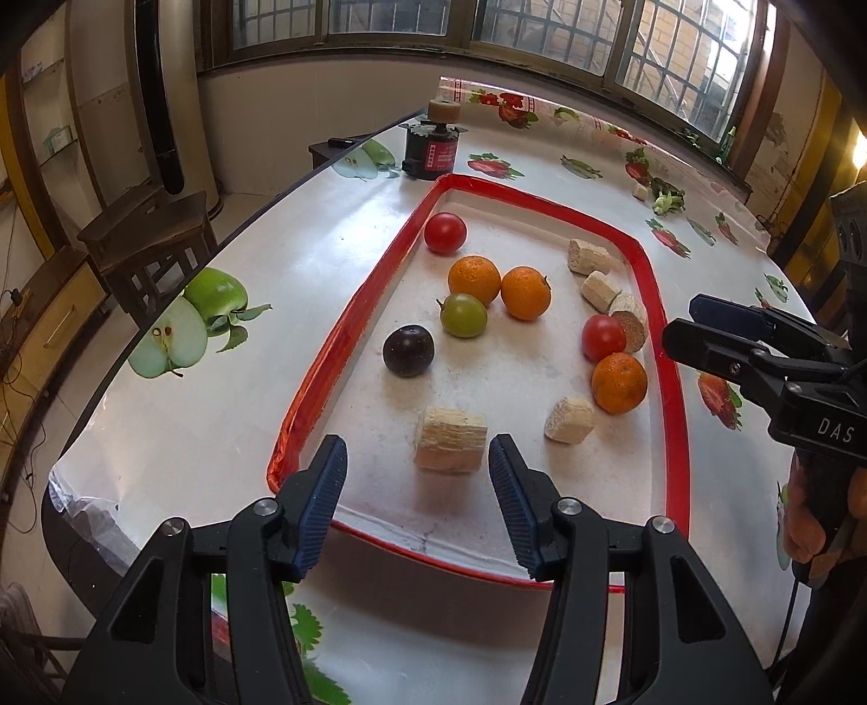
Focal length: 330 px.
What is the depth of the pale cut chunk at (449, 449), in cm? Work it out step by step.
Physical size ≈ 2.9 cm
Edges: (447, 472), (454, 409)
Size in pixels = √((454 - 447)² + (472 - 409)²) = 63 px
Distance = focal length · physical size / size in pixels = 330 · 2.9 / 63 = 15.2 cm
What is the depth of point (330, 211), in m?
0.267
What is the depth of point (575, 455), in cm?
16.5
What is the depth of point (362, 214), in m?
0.276
